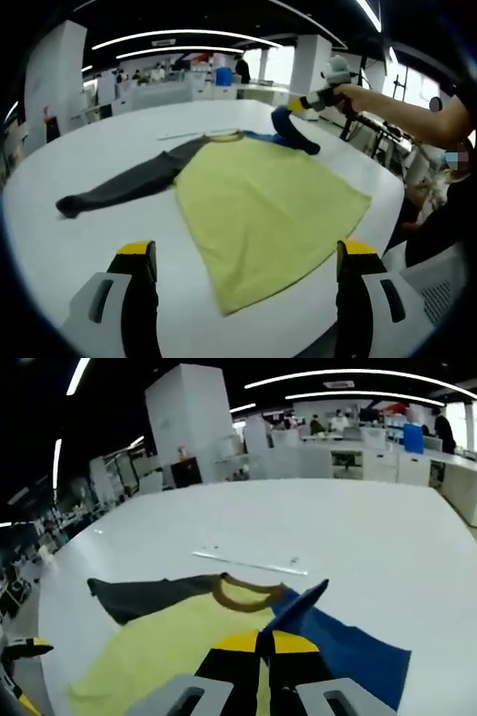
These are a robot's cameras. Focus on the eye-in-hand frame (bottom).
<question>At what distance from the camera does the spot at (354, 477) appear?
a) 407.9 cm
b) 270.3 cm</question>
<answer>b</answer>
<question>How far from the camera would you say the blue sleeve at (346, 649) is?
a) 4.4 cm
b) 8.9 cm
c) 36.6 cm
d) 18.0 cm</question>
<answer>d</answer>
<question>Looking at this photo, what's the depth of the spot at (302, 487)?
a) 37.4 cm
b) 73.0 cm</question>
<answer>b</answer>
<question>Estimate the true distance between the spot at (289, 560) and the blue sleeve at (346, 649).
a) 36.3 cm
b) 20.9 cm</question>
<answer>b</answer>
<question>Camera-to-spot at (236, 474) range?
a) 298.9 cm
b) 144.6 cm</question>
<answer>a</answer>
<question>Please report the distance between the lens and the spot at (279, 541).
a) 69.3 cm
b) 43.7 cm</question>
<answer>b</answer>
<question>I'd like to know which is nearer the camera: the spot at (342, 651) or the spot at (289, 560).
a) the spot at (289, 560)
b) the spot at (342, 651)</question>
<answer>b</answer>
